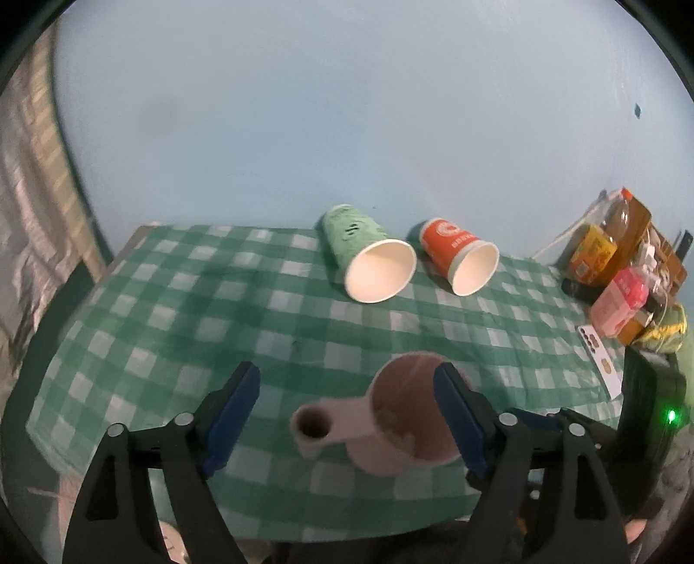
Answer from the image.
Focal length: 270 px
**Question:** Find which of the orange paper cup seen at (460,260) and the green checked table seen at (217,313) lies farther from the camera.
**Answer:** I'd go with the orange paper cup.

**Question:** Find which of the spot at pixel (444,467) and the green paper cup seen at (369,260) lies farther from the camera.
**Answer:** I'd go with the green paper cup seen at (369,260).

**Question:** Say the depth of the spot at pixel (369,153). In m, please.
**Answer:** 0.318 meters or so.

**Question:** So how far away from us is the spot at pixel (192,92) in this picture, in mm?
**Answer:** Roughly 222 millimeters from the viewpoint.

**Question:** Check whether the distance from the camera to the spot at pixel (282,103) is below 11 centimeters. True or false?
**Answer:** false

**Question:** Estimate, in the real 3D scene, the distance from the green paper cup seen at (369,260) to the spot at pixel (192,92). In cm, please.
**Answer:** The distance is about 31.7 centimeters.

